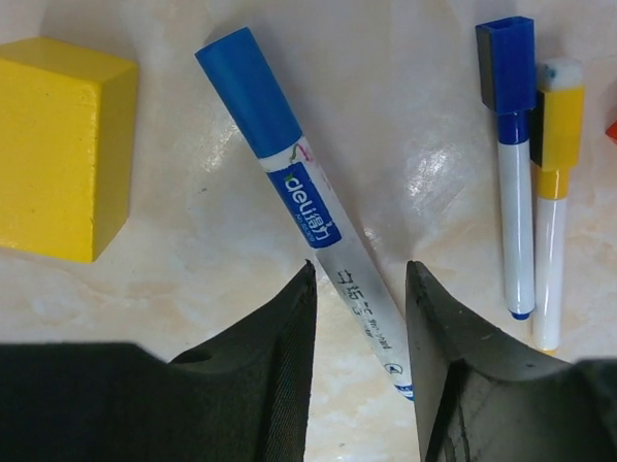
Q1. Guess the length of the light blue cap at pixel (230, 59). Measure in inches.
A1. 1.2 in

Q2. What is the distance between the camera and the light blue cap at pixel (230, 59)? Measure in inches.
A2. 4.3 in

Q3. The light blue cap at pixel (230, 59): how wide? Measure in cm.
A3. 1.4 cm

